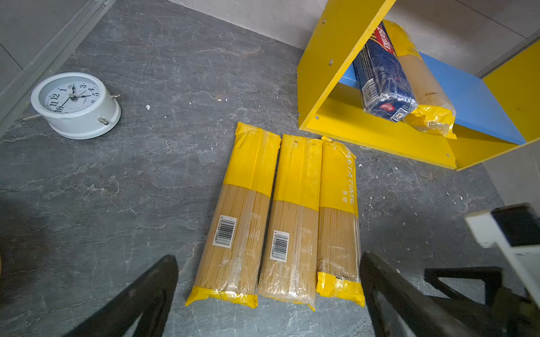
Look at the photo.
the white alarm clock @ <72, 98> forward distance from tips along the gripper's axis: 8.6 inches
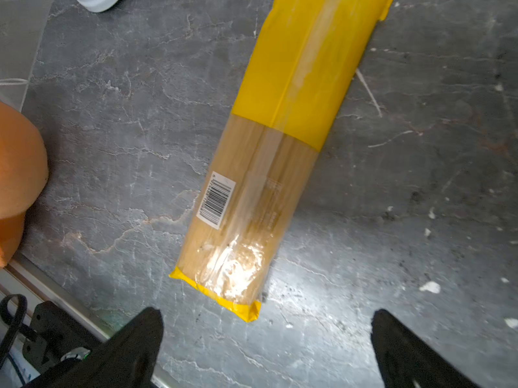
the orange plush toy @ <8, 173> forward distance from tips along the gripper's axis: 5.2 inches
